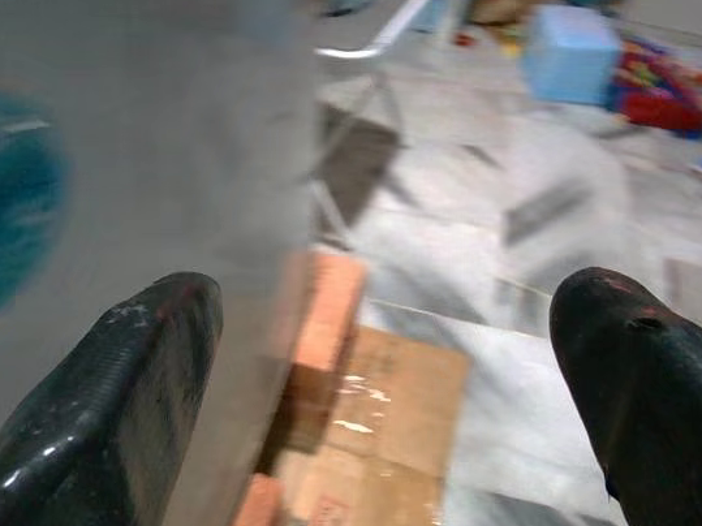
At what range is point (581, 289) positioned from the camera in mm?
93

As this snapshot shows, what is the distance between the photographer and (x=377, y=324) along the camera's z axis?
1.042m

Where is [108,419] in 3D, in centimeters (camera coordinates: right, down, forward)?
(-2.7, 1.8, 5.9)

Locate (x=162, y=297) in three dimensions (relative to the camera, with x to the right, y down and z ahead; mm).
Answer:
(-29, 5, 81)

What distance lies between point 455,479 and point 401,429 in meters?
0.118

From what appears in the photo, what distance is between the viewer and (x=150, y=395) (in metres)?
0.068

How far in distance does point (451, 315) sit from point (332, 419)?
0.328 meters

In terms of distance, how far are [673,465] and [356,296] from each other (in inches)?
31.12

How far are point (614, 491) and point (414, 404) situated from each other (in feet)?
2.907

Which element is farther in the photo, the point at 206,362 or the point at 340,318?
the point at 340,318

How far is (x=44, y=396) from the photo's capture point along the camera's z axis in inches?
2.40

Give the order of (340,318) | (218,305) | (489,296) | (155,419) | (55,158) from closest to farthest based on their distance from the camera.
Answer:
(155,419) < (218,305) < (55,158) < (340,318) < (489,296)

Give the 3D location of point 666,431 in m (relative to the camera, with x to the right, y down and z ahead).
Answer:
(0.040, 0.022, 0.067)

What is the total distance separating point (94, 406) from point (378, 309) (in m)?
1.012

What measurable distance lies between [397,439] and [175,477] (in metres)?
0.862

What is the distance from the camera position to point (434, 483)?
0.855m

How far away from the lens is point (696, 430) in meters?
0.062

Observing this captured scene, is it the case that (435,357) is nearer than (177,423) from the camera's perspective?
No

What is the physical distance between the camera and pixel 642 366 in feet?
0.238

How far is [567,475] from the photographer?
0.879 metres

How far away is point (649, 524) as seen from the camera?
7.1 centimetres

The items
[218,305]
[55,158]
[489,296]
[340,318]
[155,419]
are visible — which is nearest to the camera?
[155,419]
